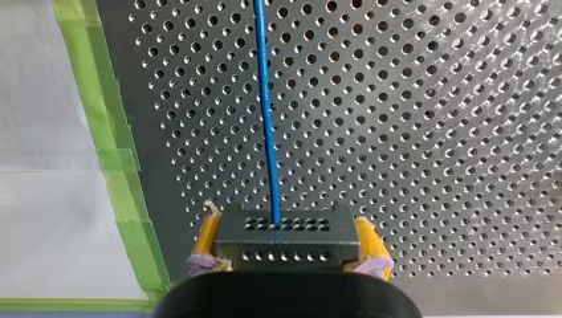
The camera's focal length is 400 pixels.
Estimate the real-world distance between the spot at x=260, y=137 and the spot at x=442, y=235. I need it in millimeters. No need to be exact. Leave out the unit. 219
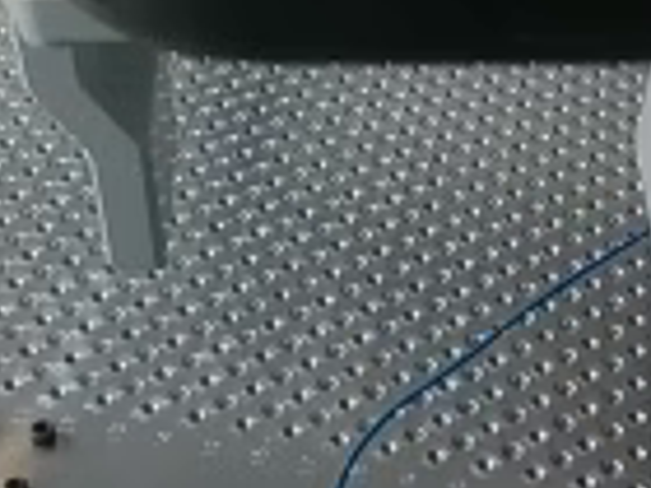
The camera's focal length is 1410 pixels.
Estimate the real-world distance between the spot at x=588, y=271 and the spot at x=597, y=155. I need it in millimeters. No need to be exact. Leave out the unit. 95
